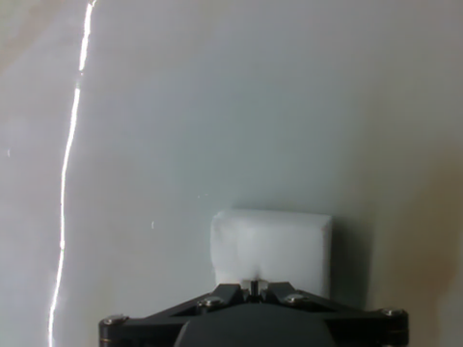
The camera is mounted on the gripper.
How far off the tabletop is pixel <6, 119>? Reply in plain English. It's 0.000 m up.
